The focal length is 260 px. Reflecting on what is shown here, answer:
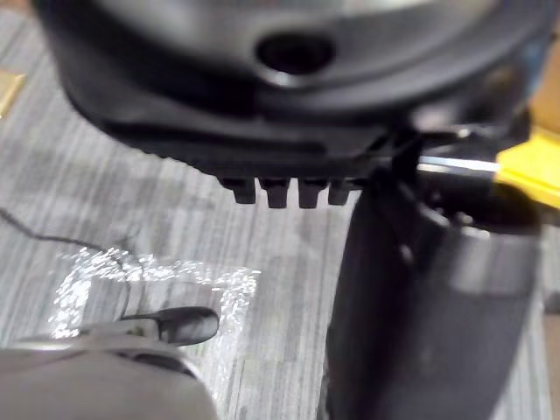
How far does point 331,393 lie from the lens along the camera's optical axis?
0.238 feet

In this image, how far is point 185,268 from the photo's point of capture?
606 mm

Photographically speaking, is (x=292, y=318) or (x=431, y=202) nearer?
(x=431, y=202)

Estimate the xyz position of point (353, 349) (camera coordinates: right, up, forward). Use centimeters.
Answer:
(1.4, -2.9, 6.1)

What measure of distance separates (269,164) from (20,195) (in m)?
0.76

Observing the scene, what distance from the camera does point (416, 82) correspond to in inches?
1.54

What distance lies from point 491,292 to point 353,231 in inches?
1.15

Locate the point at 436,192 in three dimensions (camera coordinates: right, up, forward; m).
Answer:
(0.026, 0.006, 0.048)

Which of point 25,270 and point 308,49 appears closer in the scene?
point 308,49

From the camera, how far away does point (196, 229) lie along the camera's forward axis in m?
0.63

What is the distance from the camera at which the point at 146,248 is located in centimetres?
59.4

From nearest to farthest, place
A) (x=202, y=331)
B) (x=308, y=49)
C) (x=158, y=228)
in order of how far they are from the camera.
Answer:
(x=308, y=49), (x=202, y=331), (x=158, y=228)

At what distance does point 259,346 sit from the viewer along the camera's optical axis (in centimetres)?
60.7

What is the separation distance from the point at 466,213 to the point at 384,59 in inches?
1.15

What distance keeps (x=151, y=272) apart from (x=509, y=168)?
0.90 m

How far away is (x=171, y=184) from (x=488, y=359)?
683mm

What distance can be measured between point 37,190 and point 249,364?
1.981ft

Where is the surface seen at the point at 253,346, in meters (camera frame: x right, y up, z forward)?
(-0.090, -0.283, 0.602)

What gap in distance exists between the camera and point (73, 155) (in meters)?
0.59

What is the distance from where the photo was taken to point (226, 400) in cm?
56.3

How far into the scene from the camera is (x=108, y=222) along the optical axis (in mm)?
586

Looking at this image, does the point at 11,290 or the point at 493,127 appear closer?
the point at 493,127

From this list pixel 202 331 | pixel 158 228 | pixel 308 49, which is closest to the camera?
pixel 308 49
